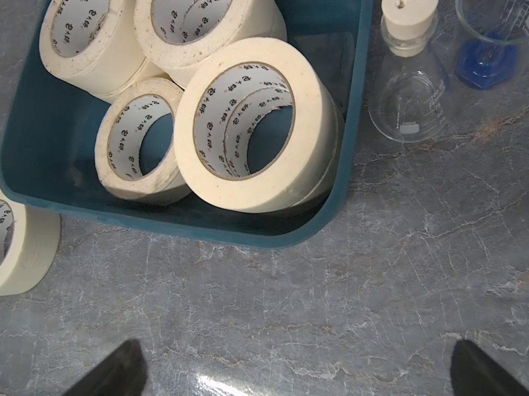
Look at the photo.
If fog creeps into the image from the bottom edge, which of the carried roll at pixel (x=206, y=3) or the tape is swallowed first? the tape
Does a leftward nudge carry the tape away from the centre or toward the centre of the image? away from the centre
Which way, left or right, is the wrong direction to pan the camera to centre the tape? right
